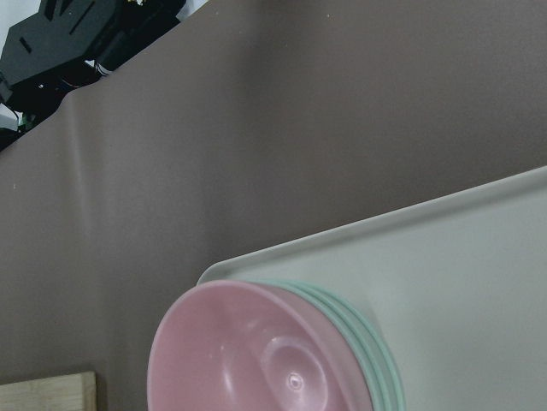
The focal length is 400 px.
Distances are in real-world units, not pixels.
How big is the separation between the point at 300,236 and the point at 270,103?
126 mm

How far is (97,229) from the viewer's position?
454 millimetres

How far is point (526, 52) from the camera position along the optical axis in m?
0.254

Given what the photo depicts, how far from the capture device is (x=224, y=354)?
250 mm

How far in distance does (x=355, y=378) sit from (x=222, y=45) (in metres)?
0.339

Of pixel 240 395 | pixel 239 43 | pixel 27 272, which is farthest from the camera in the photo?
pixel 27 272

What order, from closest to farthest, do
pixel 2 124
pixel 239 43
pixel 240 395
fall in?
1. pixel 240 395
2. pixel 239 43
3. pixel 2 124

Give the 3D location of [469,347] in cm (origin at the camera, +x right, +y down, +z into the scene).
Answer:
(11.8, 8.6, 23.9)

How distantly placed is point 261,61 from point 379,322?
9.89 inches

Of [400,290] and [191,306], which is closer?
[191,306]

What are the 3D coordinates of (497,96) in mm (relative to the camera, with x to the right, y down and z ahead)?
(146, -70, 258)

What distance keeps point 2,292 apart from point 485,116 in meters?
0.610

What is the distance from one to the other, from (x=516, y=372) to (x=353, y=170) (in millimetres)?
163

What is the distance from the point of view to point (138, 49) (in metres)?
0.499

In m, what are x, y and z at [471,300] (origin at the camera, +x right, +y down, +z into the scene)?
(0.121, 0.059, 0.243)

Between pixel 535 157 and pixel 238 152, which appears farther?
pixel 238 152

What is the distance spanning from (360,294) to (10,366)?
1.547 feet

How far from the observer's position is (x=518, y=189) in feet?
0.783

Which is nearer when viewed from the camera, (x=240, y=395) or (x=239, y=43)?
(x=240, y=395)

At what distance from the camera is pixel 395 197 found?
0.281m

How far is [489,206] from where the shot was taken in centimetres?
24.7

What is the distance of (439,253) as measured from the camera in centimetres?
25.7

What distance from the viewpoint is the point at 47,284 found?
1.594ft
